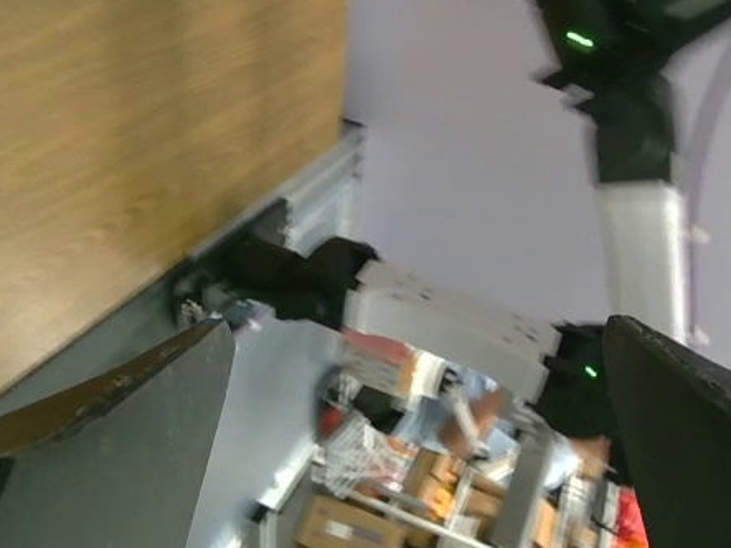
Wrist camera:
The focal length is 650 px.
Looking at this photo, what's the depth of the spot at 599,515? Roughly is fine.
Approximately 424 centimeters
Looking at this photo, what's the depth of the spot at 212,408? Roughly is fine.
Approximately 14 centimeters
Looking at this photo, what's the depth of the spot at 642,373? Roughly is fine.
Approximately 12 centimeters
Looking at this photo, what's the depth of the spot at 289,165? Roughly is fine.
Approximately 75 centimeters
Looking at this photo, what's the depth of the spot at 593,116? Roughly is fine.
Approximately 41 centimeters
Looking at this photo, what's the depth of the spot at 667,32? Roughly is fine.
Approximately 36 centimeters
